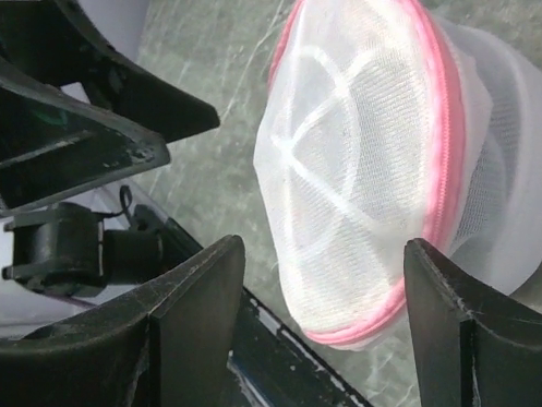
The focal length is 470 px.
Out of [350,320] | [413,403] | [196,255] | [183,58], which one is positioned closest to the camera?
[196,255]

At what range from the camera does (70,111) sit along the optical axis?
0.762 feet

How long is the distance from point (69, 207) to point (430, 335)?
0.470m

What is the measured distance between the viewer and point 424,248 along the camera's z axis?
124 mm

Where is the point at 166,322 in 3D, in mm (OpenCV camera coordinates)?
(-18, 21, 88)

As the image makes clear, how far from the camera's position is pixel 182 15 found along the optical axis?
0.632m

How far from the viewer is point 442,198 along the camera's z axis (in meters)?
0.146

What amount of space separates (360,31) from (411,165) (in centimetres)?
5.6

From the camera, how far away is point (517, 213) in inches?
7.25

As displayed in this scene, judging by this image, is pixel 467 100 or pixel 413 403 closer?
pixel 467 100

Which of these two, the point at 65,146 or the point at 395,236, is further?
the point at 65,146

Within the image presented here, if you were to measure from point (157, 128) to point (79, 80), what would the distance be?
54 mm

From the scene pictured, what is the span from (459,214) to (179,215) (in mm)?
458

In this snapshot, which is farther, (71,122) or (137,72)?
(137,72)

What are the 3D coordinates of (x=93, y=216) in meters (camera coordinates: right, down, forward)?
(-0.181, 0.013, 0.524)

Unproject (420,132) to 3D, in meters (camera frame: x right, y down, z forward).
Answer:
(0.049, -0.023, 0.150)

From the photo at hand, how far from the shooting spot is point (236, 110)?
1.628 feet

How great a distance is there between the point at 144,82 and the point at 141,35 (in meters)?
0.521

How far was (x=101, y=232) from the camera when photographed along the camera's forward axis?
21.10 inches

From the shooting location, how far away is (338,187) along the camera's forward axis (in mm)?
179

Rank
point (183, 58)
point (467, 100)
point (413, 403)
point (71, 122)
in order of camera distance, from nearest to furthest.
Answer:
point (467, 100), point (71, 122), point (413, 403), point (183, 58)

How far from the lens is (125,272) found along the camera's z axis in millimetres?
538

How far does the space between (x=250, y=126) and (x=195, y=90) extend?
13.9 centimetres
